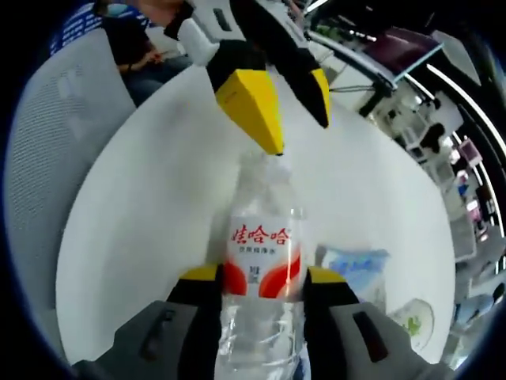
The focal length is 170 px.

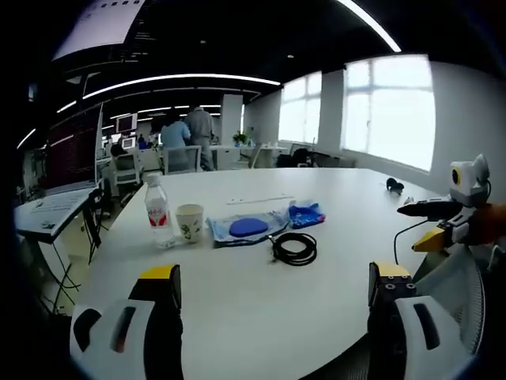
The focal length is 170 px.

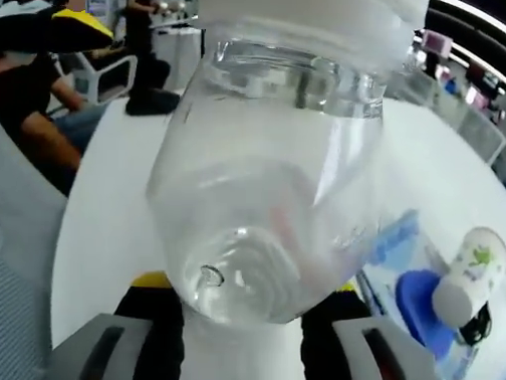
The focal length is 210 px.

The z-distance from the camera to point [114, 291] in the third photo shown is 12.6 cm.
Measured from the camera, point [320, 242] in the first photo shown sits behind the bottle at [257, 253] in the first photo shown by 7.5 cm.
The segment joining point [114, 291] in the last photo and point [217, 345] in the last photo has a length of 8.8 cm.
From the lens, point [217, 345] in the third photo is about 11.6 cm away.
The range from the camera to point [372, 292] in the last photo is 14.7 cm.
